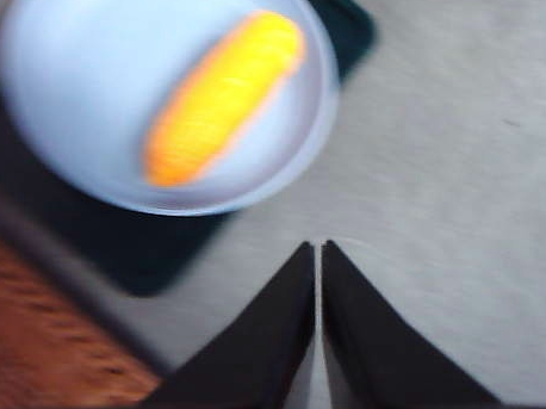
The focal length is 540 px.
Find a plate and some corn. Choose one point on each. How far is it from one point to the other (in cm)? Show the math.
Plate: at (84, 30), depth ~ 36.7 cm
Corn: at (223, 94), depth ~ 33.9 cm
Gap in the image plane ~ 10.8 cm
Depth gap = 36.7 - 33.9 = 2.8 cm
Straight-line distance = sqrt(gap in the image plane**2 + depth gap**2) = sqrt(10.8**2 + 2.8**2) = 11.2 cm
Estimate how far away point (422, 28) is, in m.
0.45
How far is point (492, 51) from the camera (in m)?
0.46
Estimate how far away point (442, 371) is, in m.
0.07
